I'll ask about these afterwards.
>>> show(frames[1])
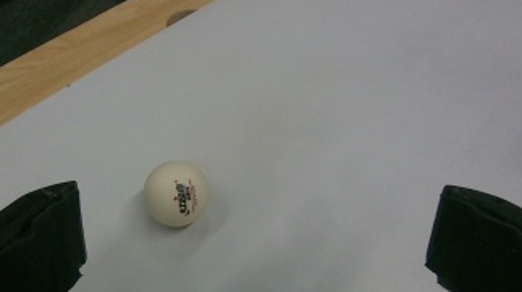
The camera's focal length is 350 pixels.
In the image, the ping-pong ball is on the left.
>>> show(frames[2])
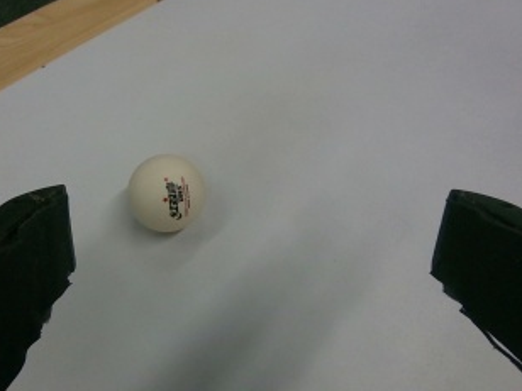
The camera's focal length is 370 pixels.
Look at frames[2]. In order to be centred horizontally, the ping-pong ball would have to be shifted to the right.
